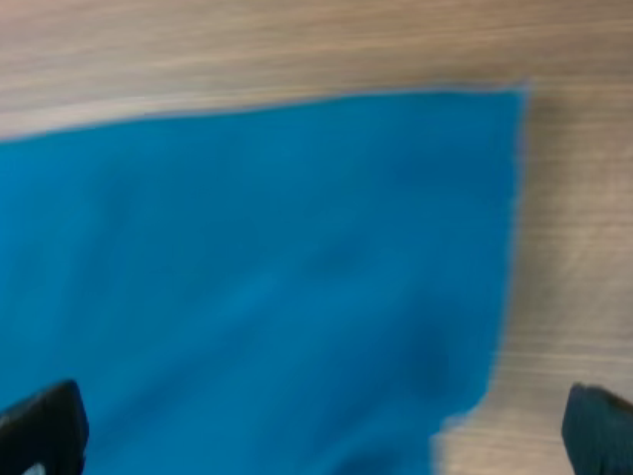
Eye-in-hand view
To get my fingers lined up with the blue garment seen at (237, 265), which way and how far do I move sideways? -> left by 4.2cm
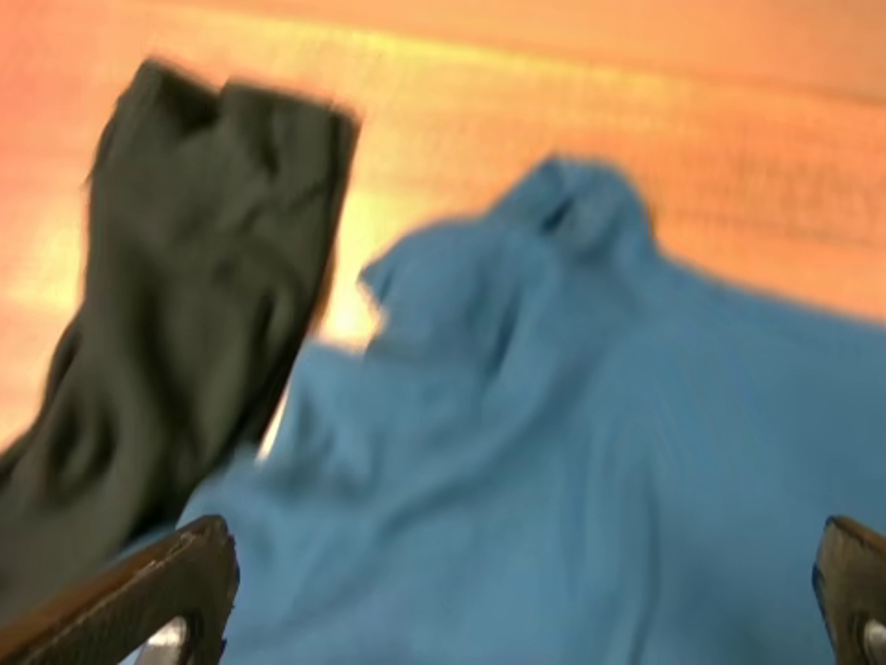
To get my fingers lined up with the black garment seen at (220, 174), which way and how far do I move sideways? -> left by 16.4cm
